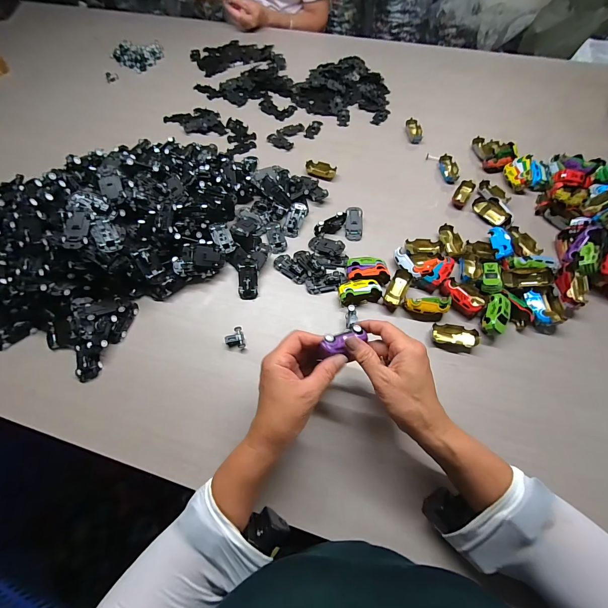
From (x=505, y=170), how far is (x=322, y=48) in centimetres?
66.7

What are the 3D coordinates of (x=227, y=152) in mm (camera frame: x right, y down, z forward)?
(-168, -331, 645)

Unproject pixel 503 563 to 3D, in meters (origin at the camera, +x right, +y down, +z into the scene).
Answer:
(0.183, 0.238, 0.270)

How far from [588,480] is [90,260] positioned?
2.256 ft

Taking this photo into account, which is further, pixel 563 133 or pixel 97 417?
pixel 563 133

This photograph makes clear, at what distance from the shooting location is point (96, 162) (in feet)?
1.610

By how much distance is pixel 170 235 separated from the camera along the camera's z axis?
1.520 feet

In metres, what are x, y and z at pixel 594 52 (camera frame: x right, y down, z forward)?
(0.999, -0.865, 1.015)

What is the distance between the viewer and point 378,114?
0.711 metres

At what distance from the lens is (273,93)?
75.4 cm

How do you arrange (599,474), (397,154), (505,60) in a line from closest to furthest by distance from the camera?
(599,474) → (397,154) → (505,60)

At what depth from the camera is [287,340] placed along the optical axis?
0.323 meters

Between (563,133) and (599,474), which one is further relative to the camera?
(563,133)

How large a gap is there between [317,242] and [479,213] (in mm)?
318

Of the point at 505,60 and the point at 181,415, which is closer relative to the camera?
the point at 181,415

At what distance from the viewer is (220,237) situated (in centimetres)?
49.7

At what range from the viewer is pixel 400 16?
168.4 cm

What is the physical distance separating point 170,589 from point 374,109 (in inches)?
35.72

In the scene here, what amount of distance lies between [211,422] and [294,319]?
18.4cm

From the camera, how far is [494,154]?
0.614 m

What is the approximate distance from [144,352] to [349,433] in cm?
31.6

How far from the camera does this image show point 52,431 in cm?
40.0

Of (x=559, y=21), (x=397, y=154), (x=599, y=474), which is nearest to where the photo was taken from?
(x=599, y=474)
